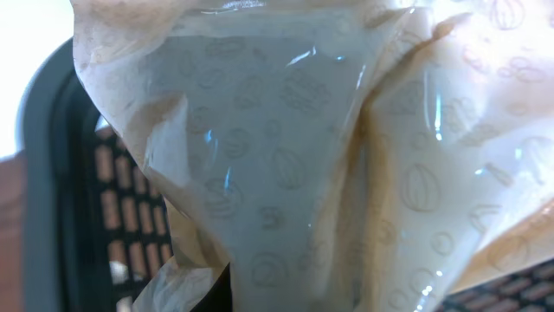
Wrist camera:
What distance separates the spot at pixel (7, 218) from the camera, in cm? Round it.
42
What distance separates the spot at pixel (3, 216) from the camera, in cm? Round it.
42
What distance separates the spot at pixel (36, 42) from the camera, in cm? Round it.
31
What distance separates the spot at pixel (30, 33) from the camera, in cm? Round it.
30
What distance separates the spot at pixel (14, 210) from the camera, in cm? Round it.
42
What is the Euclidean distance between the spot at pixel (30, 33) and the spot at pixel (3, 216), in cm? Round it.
29
